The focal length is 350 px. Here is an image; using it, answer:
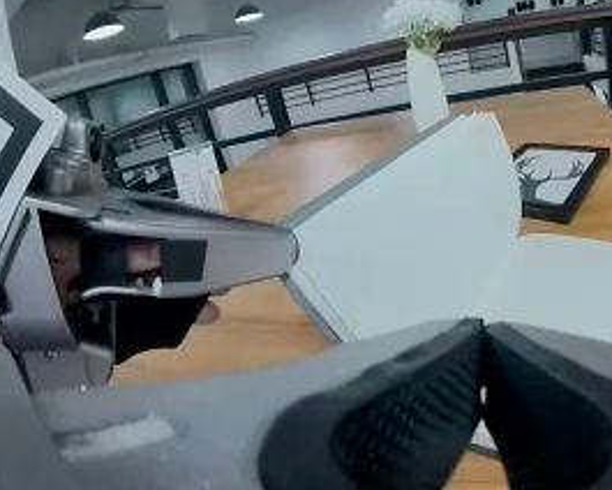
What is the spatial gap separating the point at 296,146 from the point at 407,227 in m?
0.842

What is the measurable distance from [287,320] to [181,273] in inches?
9.19

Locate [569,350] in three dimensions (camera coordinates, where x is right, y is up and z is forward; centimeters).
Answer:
(6.1, -3.1, 7.2)

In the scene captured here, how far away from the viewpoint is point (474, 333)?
0.314 feet

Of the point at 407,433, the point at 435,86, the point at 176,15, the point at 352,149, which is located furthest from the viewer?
the point at 176,15

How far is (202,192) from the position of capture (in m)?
0.690

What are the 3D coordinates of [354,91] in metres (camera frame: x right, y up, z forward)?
(0.755, 2.836, 6.253)

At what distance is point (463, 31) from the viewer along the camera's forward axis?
2.781 ft

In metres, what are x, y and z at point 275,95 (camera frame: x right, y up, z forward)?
(-0.147, 0.570, 1.378)

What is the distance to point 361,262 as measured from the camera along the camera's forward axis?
0.722 feet

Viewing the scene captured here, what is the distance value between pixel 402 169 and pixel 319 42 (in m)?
6.772

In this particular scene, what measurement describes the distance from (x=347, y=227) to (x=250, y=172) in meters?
0.784

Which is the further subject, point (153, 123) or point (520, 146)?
point (153, 123)

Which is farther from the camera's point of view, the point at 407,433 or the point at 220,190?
the point at 220,190

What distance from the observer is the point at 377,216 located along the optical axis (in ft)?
0.758

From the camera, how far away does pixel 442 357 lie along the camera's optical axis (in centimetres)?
8.7

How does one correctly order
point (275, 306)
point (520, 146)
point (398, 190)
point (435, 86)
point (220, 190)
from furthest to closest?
point (220, 190) > point (435, 86) > point (520, 146) > point (275, 306) > point (398, 190)

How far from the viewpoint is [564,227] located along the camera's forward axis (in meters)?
0.307

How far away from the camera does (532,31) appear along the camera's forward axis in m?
0.753

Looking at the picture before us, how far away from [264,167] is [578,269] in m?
0.812

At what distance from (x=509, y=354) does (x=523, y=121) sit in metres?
0.726

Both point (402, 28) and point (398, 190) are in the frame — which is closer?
point (398, 190)

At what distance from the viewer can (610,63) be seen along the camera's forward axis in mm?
696
